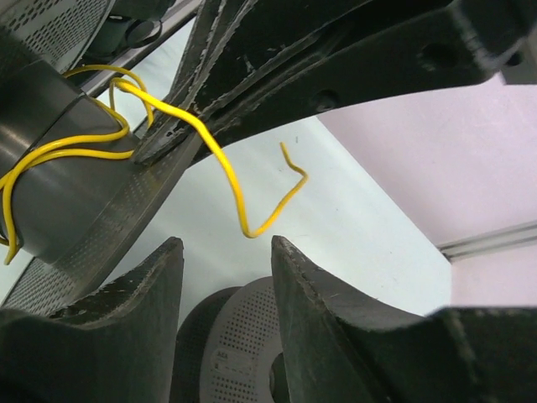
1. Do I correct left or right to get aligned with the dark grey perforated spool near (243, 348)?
right
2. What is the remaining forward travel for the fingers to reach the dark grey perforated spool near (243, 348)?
about 0.8 in
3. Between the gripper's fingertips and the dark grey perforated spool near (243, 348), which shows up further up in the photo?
the gripper's fingertips
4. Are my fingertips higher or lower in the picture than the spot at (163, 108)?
lower
